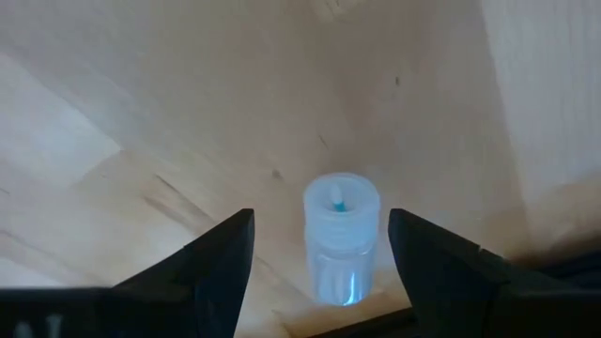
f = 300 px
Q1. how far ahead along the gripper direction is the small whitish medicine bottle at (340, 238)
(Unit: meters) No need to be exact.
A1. 0.02 m

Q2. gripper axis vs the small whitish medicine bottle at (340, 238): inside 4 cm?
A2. Yes

